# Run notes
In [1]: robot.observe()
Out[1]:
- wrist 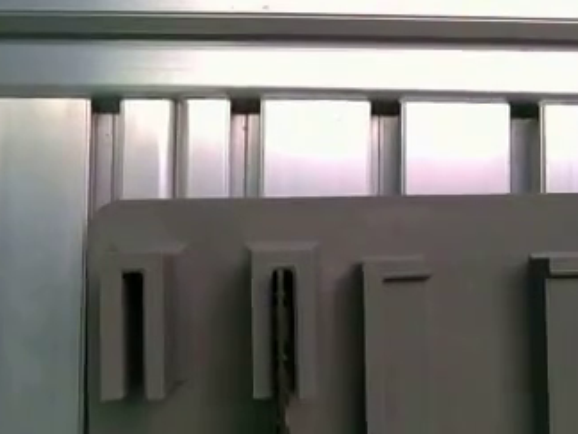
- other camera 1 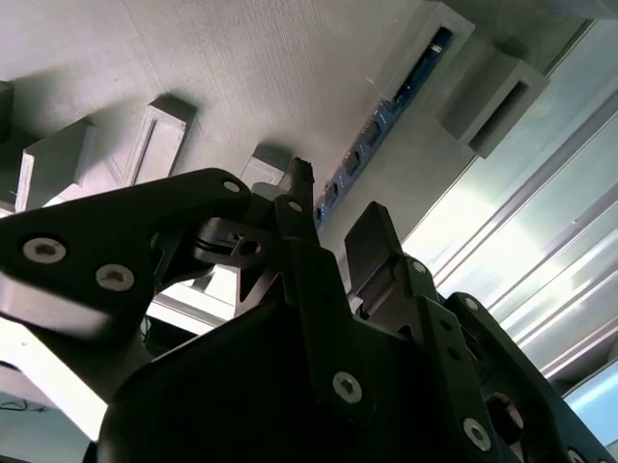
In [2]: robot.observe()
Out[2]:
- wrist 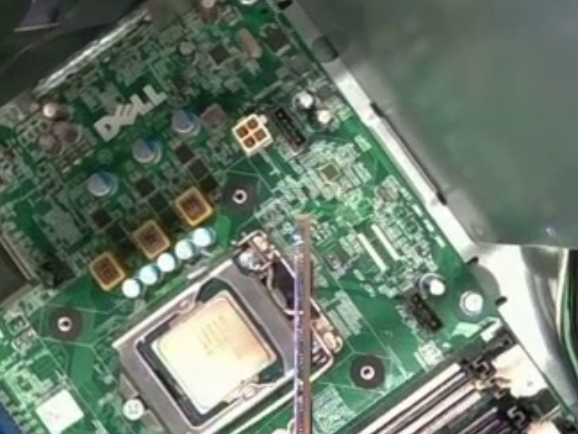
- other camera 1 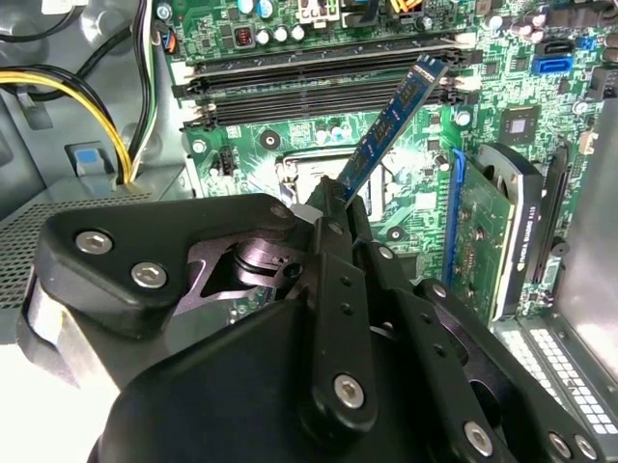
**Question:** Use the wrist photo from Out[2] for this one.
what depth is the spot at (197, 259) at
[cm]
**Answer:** Around 24.1 cm.

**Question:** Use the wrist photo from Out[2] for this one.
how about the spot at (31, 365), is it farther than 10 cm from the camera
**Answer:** Yes.

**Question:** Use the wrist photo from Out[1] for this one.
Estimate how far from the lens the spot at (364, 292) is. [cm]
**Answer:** Around 18.2 cm.

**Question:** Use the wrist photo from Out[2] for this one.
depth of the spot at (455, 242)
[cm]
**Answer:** Around 25.7 cm.

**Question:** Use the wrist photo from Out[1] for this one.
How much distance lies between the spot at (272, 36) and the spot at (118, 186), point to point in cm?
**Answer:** Around 6.1 cm.

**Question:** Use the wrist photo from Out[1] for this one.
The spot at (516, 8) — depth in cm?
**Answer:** Around 20.5 cm.

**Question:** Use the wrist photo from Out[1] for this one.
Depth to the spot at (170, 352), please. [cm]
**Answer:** Around 17.4 cm.

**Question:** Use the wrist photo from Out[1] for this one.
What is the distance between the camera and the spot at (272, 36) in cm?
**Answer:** Around 20.4 cm.

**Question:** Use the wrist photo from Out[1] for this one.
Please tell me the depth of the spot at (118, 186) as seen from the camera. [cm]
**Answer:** Around 19.8 cm.

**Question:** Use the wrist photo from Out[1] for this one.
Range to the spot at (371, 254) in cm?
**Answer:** Around 19.2 cm.

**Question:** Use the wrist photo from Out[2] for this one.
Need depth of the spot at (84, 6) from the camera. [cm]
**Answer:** Around 18.7 cm.

